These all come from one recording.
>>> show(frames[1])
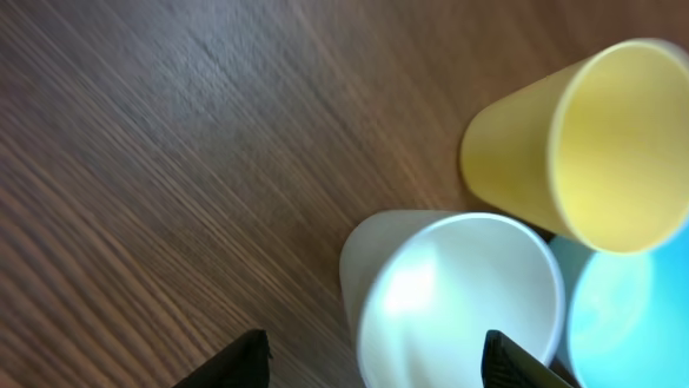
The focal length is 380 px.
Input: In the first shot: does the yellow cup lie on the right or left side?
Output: right
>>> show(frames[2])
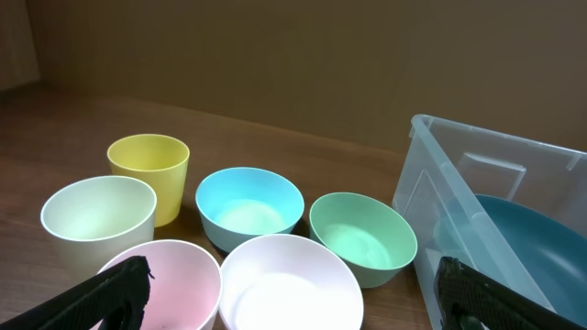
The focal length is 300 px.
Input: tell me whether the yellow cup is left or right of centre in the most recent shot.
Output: left
